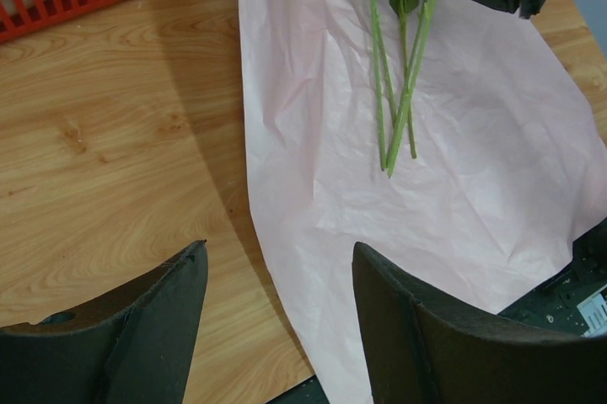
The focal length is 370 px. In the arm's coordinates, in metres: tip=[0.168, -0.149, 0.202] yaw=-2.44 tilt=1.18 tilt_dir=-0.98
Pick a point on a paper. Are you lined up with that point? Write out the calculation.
Paper: pixel (482, 208)
Spot straight below the gripper: (222, 280)
Gap right in the image: about 0.304 m
Gap up in the image: about 0.092 m
Image right, in the arm's axes = (cos(yaw), sin(yaw)) = (cos(-2.44), sin(-2.44)) = (-0.764, -0.645)
Image up, in the arm's axes = (-sin(yaw), cos(yaw)) = (0.645, -0.764)
Move = gap right * image right + gap up * image up = 0.304 * (-0.764, -0.645) + 0.092 * (0.645, -0.764) = (-0.173, -0.266) m
New position = tip + move = (0.168, -0.149) + (-0.173, -0.266) = (-0.005, -0.415) m
Length of the move = sqrt((-0.173)^2 + (-0.266)^2) = 0.317 m
Lined up (within 0.02 m)? 0.317 >= 0.02, so no
